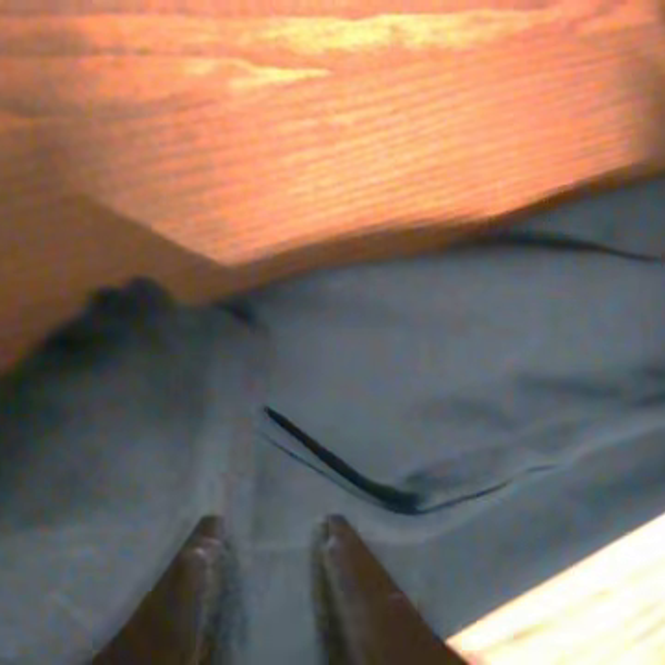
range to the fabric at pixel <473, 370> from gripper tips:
175 mm.
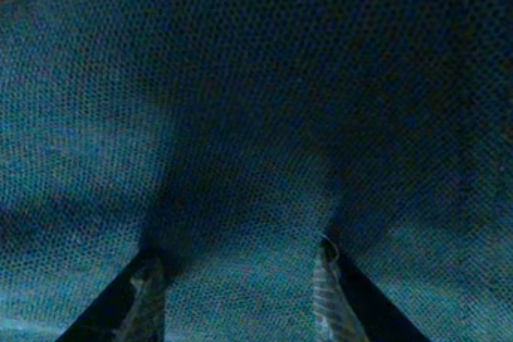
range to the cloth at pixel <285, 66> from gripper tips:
46 mm.
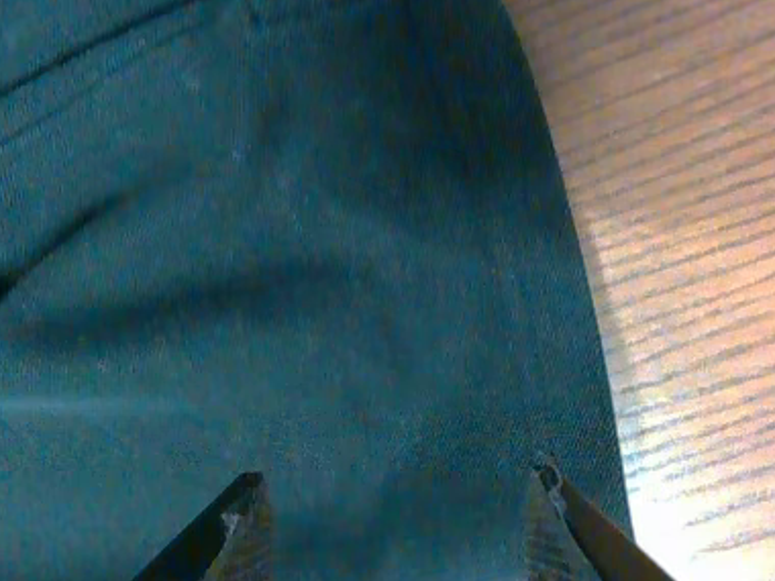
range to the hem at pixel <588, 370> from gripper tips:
78 mm.
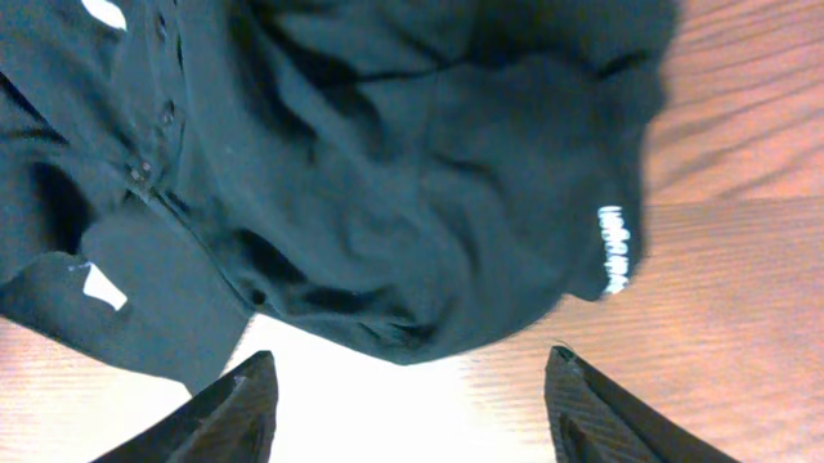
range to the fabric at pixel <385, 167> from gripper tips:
132 mm.
